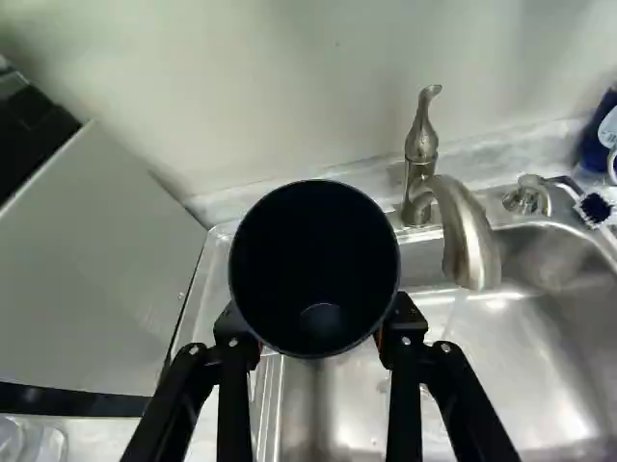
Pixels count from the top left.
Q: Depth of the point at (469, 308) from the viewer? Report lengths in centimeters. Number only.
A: 54.1
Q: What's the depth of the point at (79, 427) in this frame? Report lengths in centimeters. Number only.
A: 40.0
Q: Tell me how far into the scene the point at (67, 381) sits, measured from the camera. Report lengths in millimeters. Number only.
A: 262
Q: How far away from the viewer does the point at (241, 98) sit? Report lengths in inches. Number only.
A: 15.4
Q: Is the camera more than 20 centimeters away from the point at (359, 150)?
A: yes
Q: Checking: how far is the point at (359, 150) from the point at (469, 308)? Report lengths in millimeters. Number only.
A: 443
